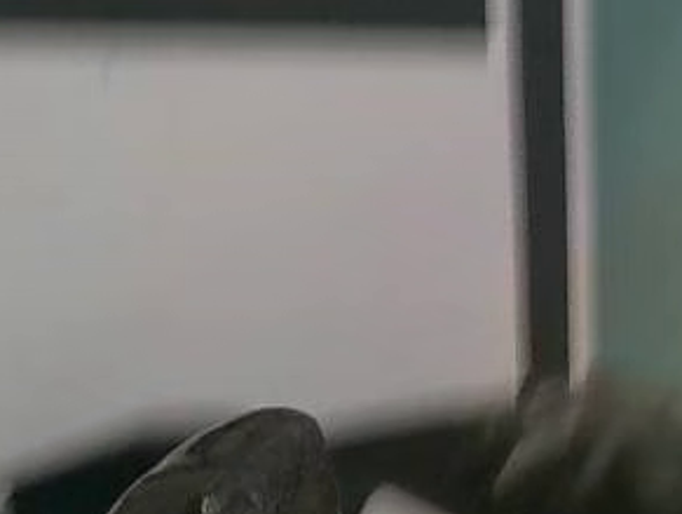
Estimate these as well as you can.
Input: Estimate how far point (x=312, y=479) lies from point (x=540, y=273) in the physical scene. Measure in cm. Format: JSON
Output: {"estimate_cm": 85.8}
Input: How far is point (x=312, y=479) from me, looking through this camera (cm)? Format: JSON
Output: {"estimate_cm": 9.6}
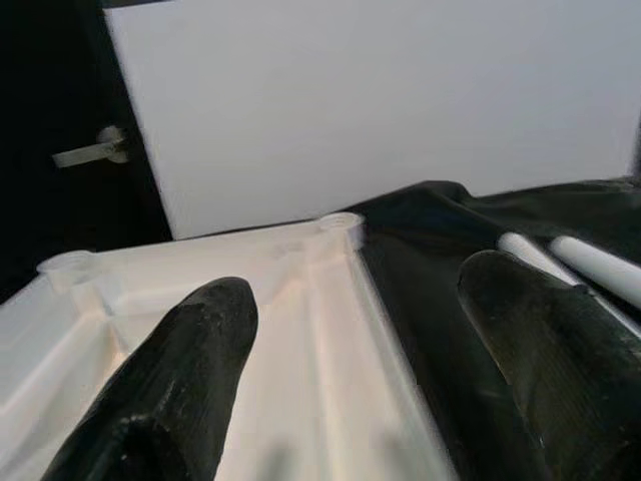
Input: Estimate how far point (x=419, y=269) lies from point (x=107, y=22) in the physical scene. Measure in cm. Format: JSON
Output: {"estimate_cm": 53.0}
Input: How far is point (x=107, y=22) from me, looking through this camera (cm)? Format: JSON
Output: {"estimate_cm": 55.0}
